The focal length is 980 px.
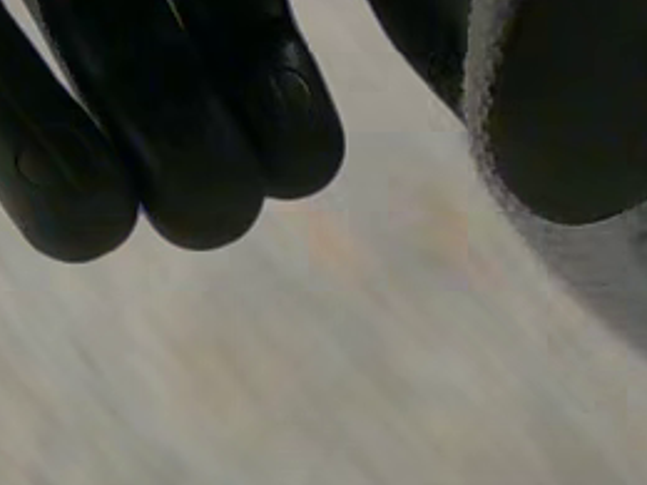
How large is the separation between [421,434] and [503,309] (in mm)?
76

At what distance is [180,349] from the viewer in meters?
0.518

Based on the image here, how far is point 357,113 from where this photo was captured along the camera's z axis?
514 mm

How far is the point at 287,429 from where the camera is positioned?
1.669 feet

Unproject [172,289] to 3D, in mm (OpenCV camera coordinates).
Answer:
(-80, 25, 521)

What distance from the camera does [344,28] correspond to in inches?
20.32

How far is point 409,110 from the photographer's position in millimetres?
512

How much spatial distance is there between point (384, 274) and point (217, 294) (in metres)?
0.089

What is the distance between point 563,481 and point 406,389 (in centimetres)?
9.1

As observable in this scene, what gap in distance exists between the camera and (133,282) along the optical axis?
52.4cm

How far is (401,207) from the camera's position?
20.07 inches

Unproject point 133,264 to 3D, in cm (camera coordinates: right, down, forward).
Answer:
(-10.2, 1.2, 52.5)

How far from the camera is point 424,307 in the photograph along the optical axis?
506 millimetres

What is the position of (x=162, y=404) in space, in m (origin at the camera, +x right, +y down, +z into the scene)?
(-0.085, 0.086, 0.516)

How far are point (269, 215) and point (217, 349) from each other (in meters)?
0.076

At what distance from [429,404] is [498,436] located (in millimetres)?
39

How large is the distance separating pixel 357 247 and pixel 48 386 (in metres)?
0.182

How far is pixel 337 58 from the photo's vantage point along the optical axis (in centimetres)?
51.6
